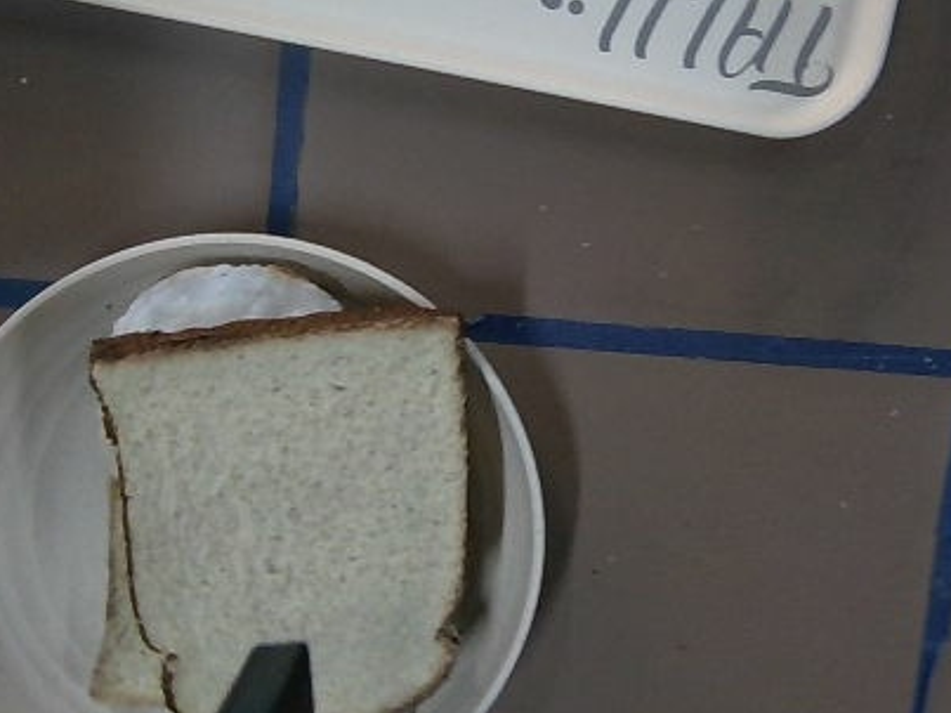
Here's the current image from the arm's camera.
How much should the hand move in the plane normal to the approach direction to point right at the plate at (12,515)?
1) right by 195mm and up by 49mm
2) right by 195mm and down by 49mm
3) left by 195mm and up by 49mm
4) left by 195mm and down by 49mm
4
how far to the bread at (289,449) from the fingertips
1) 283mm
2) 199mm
2
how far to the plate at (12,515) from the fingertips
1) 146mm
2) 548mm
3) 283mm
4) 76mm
3
